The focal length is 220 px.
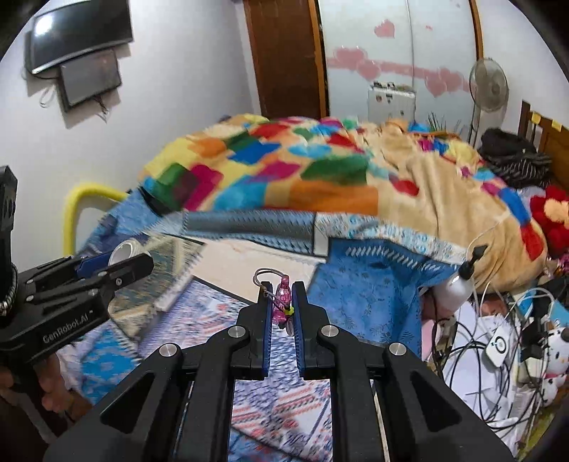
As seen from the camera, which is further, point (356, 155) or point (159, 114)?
point (159, 114)

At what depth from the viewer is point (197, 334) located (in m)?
0.28

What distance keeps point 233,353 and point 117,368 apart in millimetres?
342

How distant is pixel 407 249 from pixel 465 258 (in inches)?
4.62

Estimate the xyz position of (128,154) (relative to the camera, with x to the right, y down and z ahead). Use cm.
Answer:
(-96.7, -52.5, 110.8)

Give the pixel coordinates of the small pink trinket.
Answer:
(283, 297)

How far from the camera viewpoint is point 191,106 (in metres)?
1.53

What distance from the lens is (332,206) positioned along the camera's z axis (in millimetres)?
412

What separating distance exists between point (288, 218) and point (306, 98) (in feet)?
7.90

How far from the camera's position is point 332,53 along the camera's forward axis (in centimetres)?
133.4

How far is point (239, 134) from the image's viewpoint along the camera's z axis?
0.79m

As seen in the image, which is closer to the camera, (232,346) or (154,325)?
(232,346)

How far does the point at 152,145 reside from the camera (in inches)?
50.42

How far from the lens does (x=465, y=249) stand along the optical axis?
11.41 inches

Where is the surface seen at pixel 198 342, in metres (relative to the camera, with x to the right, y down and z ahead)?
(-0.114, 0.153, 0.273)

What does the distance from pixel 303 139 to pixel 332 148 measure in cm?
14.5

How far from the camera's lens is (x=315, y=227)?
1.344 feet

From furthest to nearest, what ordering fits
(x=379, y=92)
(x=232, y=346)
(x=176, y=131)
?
(x=176, y=131)
(x=379, y=92)
(x=232, y=346)
